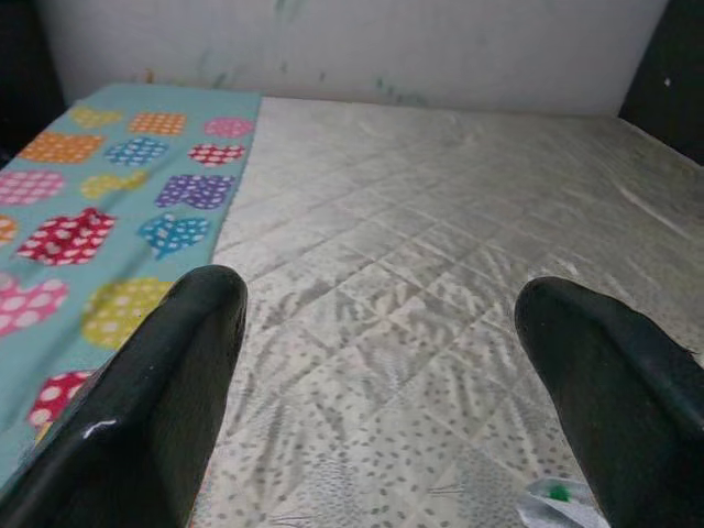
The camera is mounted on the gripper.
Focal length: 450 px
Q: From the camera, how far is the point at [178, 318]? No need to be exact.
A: 8 cm
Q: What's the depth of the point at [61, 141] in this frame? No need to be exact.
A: 98 cm
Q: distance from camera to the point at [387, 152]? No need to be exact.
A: 114 cm
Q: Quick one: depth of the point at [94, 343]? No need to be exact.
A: 56 cm
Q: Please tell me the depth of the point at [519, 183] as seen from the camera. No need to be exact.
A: 107 cm
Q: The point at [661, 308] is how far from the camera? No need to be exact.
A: 73 cm
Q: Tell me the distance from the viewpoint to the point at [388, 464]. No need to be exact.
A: 47 cm
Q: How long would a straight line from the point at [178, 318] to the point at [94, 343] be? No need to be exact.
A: 58 cm
